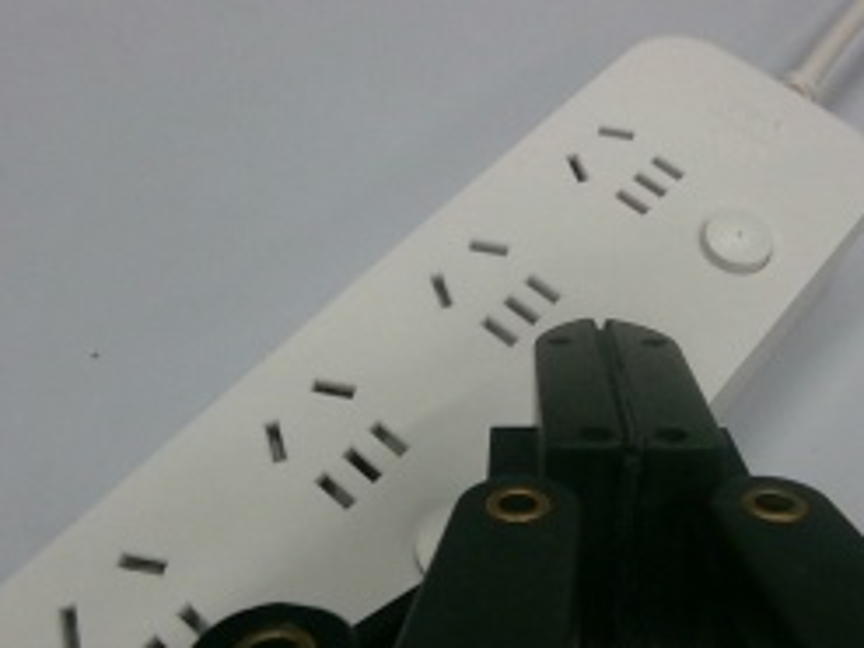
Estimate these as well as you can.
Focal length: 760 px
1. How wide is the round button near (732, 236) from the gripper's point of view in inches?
Approx. 0.6 inches.
